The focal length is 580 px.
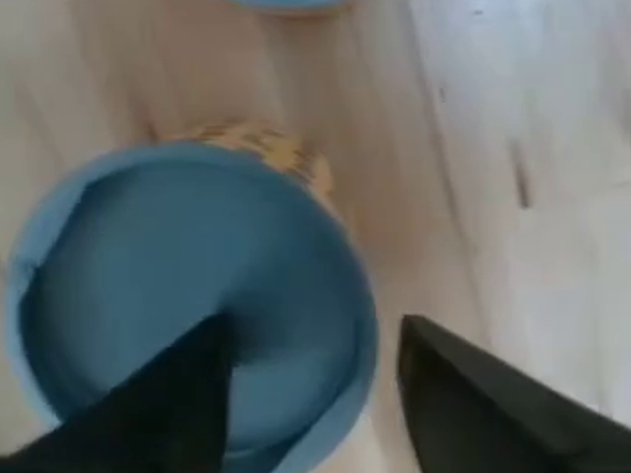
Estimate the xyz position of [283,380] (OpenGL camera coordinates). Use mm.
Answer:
(-6, -25, -103)

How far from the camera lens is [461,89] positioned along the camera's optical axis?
0.14 m

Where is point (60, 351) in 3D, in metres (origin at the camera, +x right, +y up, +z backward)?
(-0.045, -0.020, -0.099)

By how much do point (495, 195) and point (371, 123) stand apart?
0.114ft

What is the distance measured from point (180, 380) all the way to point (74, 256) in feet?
0.11

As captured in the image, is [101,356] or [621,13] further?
[621,13]

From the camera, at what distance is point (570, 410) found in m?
0.07

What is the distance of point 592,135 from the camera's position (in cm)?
14.2

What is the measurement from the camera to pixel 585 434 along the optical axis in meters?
0.07

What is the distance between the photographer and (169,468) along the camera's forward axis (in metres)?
0.06

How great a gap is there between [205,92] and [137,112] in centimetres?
1.8

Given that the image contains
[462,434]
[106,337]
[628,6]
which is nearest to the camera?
[462,434]

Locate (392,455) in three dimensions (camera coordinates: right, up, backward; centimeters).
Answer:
(2.1, -6.2, -16.7)

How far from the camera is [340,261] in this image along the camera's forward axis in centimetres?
9.6

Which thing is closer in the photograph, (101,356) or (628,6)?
(101,356)

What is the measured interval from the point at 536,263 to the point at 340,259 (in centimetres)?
7.5

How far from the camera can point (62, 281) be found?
97mm

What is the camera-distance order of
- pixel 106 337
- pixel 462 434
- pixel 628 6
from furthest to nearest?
1. pixel 628 6
2. pixel 106 337
3. pixel 462 434

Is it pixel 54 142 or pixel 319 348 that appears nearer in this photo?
pixel 319 348

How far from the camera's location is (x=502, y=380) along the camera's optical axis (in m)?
0.08

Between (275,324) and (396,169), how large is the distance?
0.06 meters

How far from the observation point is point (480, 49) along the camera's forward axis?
13.8 cm
